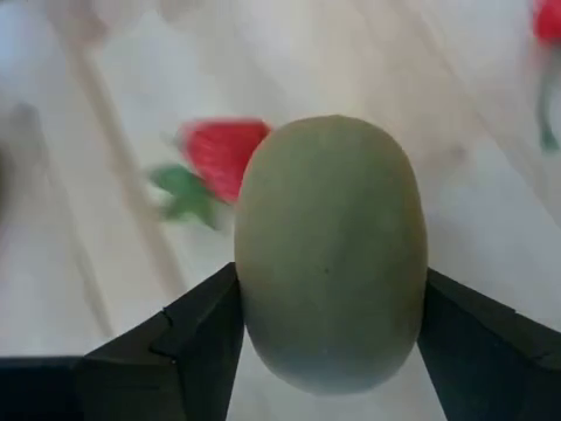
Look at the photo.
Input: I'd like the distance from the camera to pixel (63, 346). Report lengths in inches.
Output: I'd say 6.9 inches.
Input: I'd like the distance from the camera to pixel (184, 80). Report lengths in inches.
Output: I'd say 6.9 inches.
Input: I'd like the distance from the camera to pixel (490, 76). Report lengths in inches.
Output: I'd say 5.2 inches.
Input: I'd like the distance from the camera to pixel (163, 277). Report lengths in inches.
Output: I'd say 6.4 inches.
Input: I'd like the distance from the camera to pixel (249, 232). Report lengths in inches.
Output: I'd say 3.6 inches.
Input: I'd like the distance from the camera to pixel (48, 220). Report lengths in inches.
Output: I'd say 7.5 inches.
